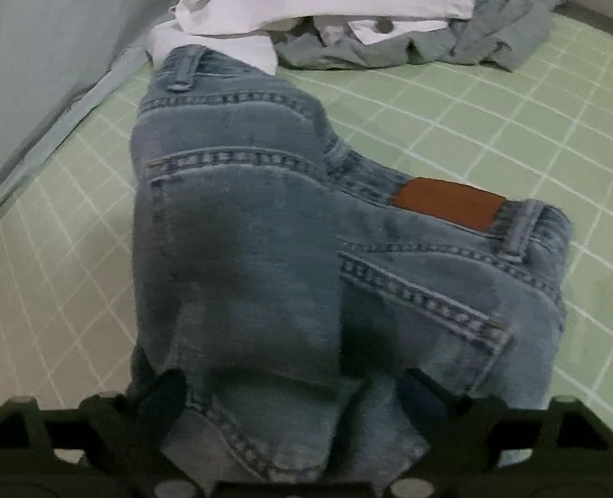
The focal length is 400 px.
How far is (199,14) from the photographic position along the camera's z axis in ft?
1.27

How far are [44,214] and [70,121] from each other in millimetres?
152

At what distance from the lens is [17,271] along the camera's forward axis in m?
0.33

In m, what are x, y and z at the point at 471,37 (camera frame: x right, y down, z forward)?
(0.156, -0.203, 0.322)

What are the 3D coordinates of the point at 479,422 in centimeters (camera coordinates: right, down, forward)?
(3.7, 3.6, 7.4)

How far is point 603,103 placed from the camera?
0.26m

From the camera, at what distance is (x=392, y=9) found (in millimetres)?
325

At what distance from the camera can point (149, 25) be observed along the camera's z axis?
0.48 metres

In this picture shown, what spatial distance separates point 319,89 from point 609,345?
12.09 inches

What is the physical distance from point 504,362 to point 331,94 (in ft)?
0.90

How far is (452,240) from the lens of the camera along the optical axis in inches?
7.91

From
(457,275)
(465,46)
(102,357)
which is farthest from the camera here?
(465,46)

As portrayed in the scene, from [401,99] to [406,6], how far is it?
0.345 feet

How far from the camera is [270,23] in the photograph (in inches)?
14.67

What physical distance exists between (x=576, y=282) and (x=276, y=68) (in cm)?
30.6

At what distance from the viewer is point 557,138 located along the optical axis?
0.829 ft

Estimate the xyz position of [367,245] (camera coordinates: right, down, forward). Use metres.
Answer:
(0.033, -0.002, 0.214)

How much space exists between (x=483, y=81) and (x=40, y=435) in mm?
368

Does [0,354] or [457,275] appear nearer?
[457,275]

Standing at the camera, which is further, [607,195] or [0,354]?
[0,354]

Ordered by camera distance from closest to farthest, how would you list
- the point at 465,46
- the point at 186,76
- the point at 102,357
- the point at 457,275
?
the point at 457,275
the point at 186,76
the point at 102,357
the point at 465,46

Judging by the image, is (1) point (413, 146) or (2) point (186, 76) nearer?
(2) point (186, 76)

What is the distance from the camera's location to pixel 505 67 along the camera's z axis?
0.998 ft
